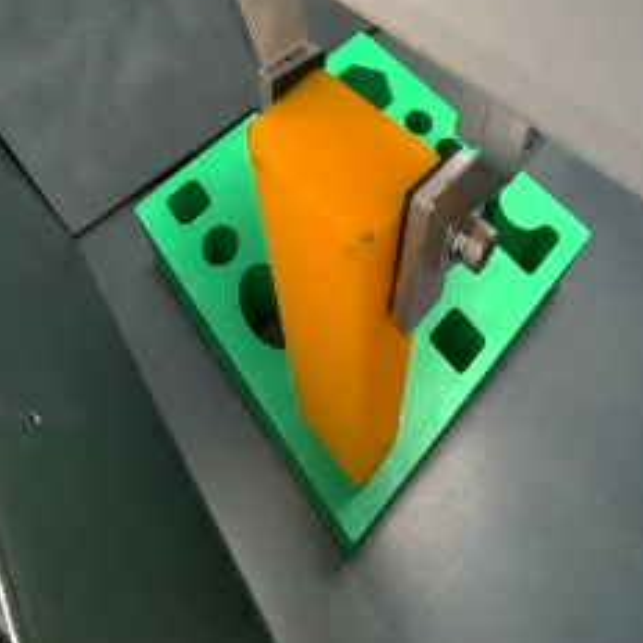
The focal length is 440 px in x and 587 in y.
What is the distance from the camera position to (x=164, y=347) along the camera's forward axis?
32.4 cm

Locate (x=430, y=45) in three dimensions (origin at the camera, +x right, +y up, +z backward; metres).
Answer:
(0.019, 0.036, -0.076)

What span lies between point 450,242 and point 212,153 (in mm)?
262

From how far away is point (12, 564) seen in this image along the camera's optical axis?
13.7cm

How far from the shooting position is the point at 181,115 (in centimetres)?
38.7

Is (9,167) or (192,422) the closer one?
(192,422)

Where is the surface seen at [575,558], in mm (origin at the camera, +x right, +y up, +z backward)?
(158, -111, -266)

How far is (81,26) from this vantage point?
342 millimetres

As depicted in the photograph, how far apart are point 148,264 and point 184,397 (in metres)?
0.097

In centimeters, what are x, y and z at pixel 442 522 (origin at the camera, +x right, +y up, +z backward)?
(7.7, -9.6, -27.5)

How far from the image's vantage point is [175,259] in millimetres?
295

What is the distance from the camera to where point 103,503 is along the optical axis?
19.5cm

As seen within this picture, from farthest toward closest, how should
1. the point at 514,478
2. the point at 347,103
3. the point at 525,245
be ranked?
the point at 525,245
the point at 514,478
the point at 347,103

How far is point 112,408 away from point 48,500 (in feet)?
0.289

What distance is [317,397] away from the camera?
19.8 centimetres

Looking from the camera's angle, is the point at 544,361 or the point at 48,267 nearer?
the point at 48,267

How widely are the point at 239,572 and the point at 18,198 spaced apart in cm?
25.2

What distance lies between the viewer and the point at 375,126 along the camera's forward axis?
12.1cm

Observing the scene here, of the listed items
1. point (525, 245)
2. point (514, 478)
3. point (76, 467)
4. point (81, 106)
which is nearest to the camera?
point (76, 467)

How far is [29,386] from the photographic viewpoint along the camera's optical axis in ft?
0.651

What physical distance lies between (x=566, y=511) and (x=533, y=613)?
0.180ft

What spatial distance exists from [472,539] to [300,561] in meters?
0.109

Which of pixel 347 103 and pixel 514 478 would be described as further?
pixel 514 478
